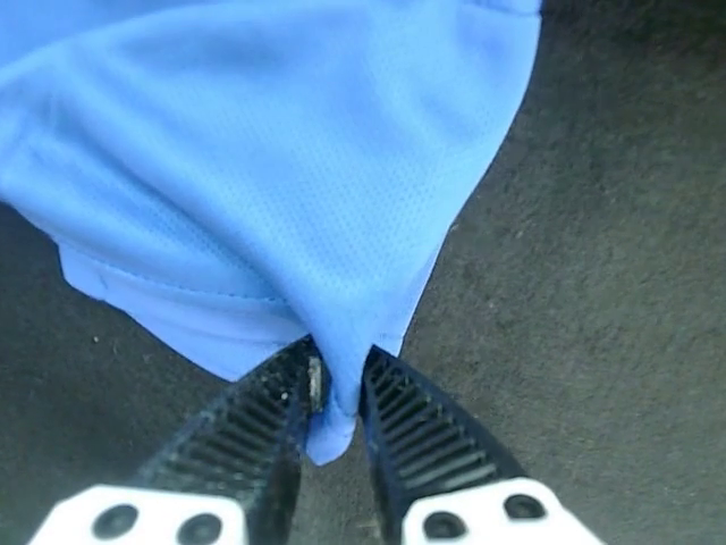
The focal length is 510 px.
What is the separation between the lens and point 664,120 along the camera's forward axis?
0.481 ft

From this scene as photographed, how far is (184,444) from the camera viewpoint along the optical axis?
90mm

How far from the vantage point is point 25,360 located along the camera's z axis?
18.0 cm

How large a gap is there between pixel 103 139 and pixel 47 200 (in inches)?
0.94

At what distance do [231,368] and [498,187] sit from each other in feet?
0.325

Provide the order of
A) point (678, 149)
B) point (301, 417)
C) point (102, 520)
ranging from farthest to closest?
1. point (678, 149)
2. point (301, 417)
3. point (102, 520)

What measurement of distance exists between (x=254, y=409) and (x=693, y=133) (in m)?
0.141

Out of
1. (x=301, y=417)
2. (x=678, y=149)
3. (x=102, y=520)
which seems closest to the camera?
(x=102, y=520)

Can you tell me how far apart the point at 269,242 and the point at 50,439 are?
131 millimetres

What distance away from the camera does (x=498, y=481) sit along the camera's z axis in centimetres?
8.4

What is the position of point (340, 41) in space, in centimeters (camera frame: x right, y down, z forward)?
(-0.9, -6.0, 13.2)

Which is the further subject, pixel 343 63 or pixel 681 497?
pixel 681 497

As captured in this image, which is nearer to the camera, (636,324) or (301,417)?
(301,417)

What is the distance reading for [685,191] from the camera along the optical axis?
154mm

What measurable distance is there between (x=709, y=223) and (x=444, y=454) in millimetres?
122

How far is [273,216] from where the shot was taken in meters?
0.136

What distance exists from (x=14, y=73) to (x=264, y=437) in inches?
4.97

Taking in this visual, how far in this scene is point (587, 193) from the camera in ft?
0.507

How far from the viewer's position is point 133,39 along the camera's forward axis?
136mm

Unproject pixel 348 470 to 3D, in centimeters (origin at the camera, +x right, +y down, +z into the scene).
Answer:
(-1.1, 7.6, 19.6)

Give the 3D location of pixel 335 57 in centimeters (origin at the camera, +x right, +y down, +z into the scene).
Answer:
(-1.1, -5.6, 13.4)

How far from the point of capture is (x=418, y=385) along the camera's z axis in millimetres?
111
